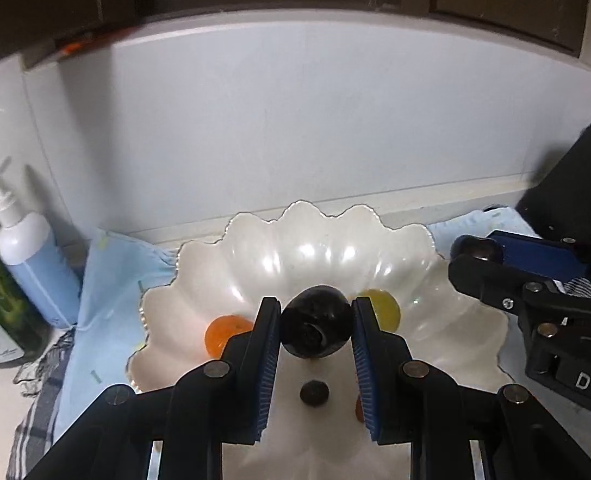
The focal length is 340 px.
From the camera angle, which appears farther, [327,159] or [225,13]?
[327,159]

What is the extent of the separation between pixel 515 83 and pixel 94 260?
0.51 meters

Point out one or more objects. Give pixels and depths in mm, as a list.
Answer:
- yellow-green round fruit [384,307]: 258 mm
- round dark plum [316,331]: 111 mm
- small dark berry [314,393]: 235 mm
- white pump dispenser [29,254]: 219 mm

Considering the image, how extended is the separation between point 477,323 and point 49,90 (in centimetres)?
40.3

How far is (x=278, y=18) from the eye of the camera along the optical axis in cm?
23.2

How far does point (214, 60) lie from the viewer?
232mm

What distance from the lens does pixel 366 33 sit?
0.24 meters

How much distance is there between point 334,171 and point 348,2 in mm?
208

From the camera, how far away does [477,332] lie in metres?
0.23

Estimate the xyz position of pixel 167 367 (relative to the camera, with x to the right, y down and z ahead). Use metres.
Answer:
(-0.097, 0.097, 0.226)

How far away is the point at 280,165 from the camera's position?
0.31 meters

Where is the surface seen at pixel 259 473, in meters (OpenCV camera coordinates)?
(-0.026, 0.153, 0.179)

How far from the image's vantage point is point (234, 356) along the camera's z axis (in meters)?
0.09

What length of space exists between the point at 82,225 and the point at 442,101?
39.6 cm

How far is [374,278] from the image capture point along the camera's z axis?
31.9cm

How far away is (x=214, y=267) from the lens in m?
0.30

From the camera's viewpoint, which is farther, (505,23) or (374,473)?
(505,23)
